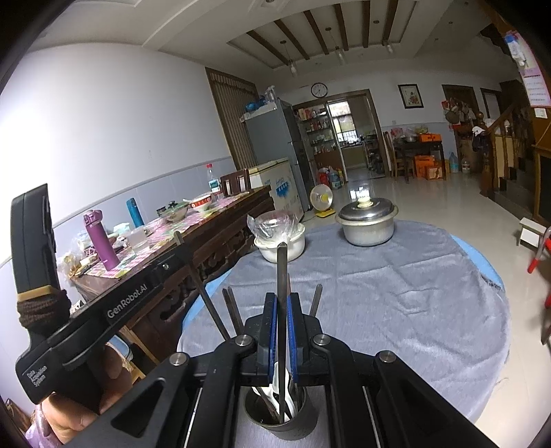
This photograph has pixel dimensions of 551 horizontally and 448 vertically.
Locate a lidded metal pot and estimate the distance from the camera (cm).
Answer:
(367,224), 59.7 cm

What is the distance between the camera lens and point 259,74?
317.4cm

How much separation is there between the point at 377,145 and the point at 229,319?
5.014 m

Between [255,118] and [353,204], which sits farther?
[255,118]

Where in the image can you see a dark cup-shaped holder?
(281, 426)

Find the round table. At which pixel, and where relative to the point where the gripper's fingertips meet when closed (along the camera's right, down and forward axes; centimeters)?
(413, 293), offset (30.4, 7.7, 27.2)

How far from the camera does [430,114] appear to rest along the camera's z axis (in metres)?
3.049

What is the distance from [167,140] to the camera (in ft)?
5.464

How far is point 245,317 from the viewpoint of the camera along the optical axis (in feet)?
1.683

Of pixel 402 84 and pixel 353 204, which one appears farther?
pixel 402 84

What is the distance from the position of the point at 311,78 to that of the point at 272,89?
189.9 cm

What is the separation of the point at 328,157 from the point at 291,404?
15.935 ft

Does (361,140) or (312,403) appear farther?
(361,140)

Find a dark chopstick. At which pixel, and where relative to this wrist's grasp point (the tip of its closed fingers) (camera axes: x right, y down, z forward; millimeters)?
[282, 269], offset (1, -22, -8)

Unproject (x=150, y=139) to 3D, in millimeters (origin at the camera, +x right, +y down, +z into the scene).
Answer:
(-1158, -935, 1474)

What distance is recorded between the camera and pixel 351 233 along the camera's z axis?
666 millimetres

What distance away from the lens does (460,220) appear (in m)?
1.630

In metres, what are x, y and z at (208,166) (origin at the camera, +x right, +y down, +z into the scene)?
(-0.411, -0.449, 1.131)

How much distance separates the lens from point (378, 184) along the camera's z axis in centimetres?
362.4

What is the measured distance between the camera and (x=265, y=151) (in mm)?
3045

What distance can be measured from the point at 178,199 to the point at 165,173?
0.916ft
